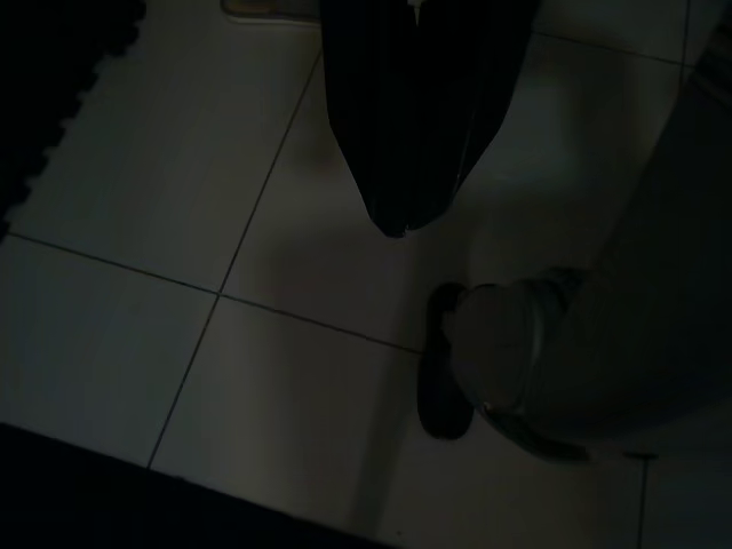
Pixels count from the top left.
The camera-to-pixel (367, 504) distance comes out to 55 cm.
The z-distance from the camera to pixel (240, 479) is 56 cm.
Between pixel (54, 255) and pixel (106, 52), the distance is 39 cm.
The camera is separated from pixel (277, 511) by 54 cm.
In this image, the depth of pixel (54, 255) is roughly 66 cm.
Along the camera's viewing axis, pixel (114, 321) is 62 cm out.
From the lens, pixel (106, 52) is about 79 cm away.
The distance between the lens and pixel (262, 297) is 63 cm.
